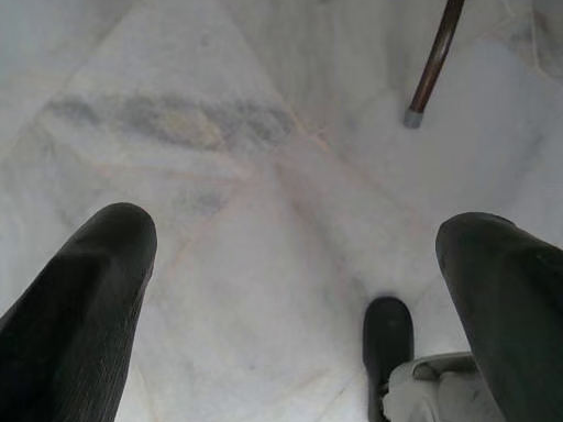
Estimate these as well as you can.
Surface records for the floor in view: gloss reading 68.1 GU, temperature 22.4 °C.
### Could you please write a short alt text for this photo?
A gripper's two dark fingers point down over a pale stone floor, with a thin brown stick and part of a dark shoe in view.

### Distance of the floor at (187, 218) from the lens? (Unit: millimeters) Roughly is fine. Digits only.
661

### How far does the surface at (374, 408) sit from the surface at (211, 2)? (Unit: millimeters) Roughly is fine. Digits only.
631

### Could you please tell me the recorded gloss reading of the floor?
68.1 GU

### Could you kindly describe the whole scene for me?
The camera looks down at a pale, veined stone floor between two dark gripper fingers. A thin brown stick with a grey tip comes in from the top right. Near the bottom right, a dark shoe and some light-coloured fabric are partly visible.

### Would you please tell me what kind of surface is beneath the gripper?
A pale, marble-like floor

